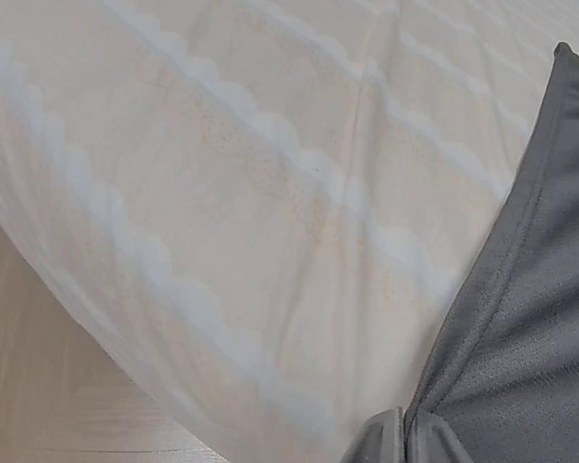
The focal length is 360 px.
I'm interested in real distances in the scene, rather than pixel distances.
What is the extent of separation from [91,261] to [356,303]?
110 millimetres

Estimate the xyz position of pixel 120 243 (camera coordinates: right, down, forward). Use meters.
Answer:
(-0.066, 0.004, 0.140)

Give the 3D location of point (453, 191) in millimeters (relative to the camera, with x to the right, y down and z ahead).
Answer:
(78, -20, 162)

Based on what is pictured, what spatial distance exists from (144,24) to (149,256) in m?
0.141

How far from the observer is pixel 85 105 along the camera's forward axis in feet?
0.527

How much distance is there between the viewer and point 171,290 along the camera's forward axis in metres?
0.133

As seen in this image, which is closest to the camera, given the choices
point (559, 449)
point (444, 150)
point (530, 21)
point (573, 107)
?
point (559, 449)

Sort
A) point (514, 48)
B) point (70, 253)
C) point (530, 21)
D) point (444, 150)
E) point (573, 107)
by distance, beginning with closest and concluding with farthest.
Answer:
point (70, 253), point (444, 150), point (573, 107), point (514, 48), point (530, 21)

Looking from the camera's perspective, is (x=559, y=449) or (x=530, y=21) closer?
(x=559, y=449)

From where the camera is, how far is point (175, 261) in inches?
5.32

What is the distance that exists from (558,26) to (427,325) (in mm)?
480

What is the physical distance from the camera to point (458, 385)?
0.115 metres

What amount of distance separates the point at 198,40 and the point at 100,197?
10.3cm

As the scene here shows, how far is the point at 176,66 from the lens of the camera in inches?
7.01

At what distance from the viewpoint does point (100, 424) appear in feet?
1.484

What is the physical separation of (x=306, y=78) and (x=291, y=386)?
0.491 ft

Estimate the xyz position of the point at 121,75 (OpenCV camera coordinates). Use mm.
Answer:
(-86, -74, 171)

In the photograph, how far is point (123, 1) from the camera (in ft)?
0.670

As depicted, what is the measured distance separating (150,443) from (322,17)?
52.2 centimetres

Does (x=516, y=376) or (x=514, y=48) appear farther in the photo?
(x=514, y=48)

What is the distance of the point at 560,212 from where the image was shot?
0.156 meters

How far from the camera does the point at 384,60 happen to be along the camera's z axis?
0.207 meters
